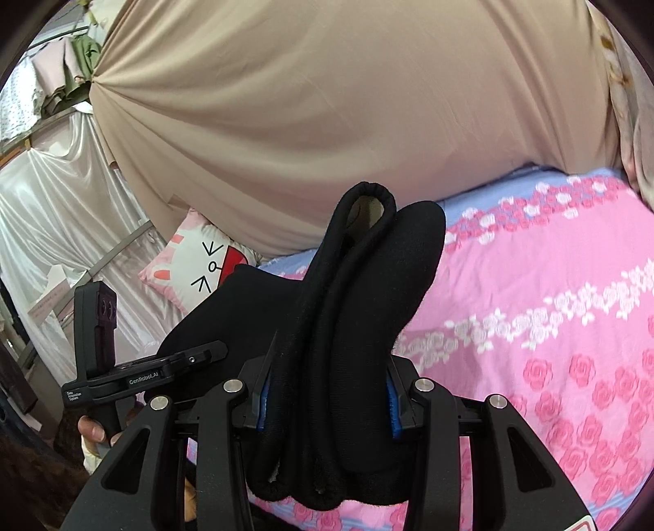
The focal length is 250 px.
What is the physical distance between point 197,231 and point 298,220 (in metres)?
0.425

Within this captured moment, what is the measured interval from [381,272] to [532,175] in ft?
1.908

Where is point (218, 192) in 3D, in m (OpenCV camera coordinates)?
(-0.333, -0.247, 0.695)

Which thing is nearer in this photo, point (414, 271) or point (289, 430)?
point (289, 430)

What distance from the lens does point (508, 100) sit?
0.984ft

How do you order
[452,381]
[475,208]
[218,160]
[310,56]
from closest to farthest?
[452,381] < [310,56] < [475,208] < [218,160]

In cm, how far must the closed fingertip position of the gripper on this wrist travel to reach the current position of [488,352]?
20.5

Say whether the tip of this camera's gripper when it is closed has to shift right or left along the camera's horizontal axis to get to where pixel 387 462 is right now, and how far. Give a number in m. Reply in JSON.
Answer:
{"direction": "right", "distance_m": 0.019}

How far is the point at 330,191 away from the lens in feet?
1.838

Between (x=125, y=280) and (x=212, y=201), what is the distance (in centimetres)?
46.1

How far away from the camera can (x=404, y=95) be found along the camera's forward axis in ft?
1.180

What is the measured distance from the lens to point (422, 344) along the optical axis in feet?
0.960

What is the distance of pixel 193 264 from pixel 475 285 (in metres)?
0.853

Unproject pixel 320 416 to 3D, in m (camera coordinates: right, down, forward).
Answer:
(-0.003, 0.048, 0.075)

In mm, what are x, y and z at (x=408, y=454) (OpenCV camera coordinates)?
(27, 62, 68)

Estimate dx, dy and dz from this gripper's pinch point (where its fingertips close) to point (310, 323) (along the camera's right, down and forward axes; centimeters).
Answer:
(-0.8, -1.8, -3.7)

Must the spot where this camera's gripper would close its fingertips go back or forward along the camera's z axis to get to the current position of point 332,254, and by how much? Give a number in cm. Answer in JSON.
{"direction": "back", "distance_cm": 2.5}

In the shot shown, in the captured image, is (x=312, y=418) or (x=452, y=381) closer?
(x=312, y=418)

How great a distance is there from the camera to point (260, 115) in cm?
44.8

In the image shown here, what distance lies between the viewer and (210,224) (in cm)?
88.1

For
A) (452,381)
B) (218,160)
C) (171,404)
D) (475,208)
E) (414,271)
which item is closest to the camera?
(171,404)

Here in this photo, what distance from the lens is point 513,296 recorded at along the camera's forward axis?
0.261 m

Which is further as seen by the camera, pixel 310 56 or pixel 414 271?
pixel 310 56

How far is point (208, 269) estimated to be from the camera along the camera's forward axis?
83.6 cm

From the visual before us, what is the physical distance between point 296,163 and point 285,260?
39.9 centimetres

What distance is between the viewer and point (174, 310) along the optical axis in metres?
0.890

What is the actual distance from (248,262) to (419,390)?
0.921 meters
